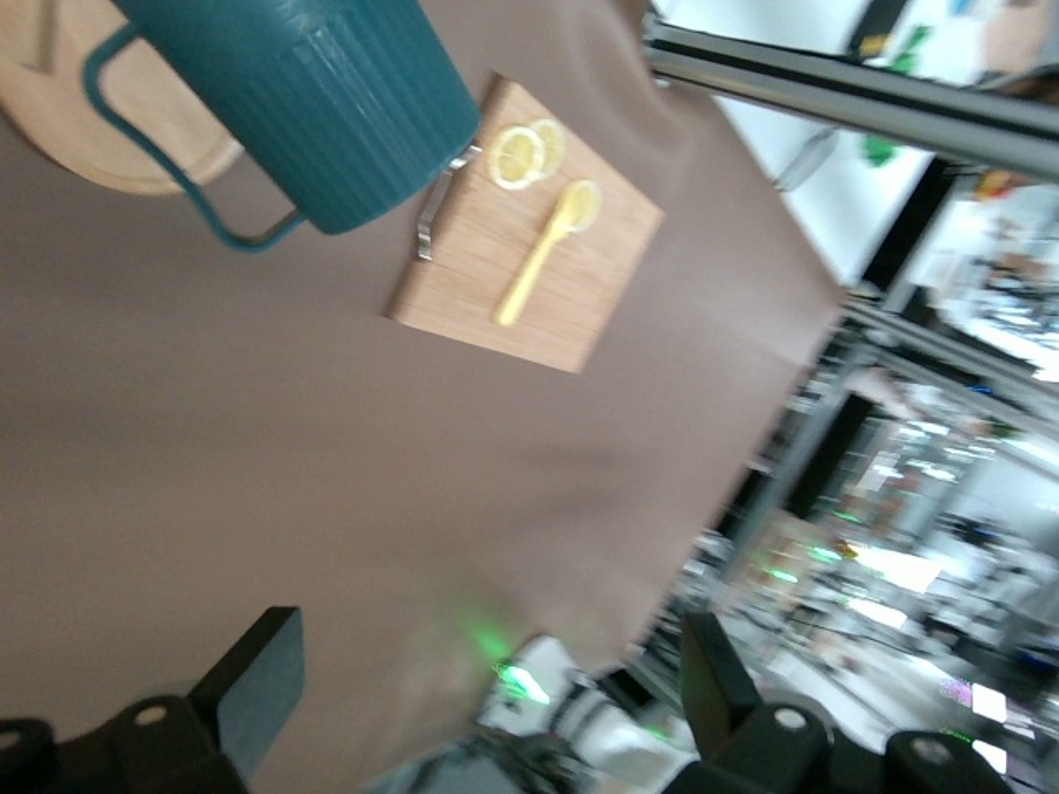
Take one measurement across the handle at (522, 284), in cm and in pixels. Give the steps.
Physical size: about 11.9 cm
Edges: (500, 325), (555, 227)
Size in the image = sqrt((555 - 500)^2 + (325 - 227)^2) = 112 px
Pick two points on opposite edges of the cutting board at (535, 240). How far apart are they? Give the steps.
Physical size: about 23.6 cm
Edges: (486, 347), (582, 141)
Size in the image = sqrt((582 - 486)^2 + (347 - 141)^2) = 227 px
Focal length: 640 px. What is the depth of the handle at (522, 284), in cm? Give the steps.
Depth = focal length * physical size / size in the image = 640 * 11.9 / 112 = 68.0 cm
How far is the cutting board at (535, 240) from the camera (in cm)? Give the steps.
Depth = focal length * physical size / size in the image = 640 * 23.6 / 227 = 66.5 cm
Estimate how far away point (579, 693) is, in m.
1.213
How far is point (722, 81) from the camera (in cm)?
63.2
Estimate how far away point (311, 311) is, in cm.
54.8
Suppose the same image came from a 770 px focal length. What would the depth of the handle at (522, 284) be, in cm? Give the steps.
Depth = focal length * physical size / size in the image = 770 * 11.9 / 112 = 81.8 cm
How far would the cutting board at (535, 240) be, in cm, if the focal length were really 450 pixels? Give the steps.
Depth = focal length * physical size / size in the image = 450 * 23.6 / 227 = 46.8 cm
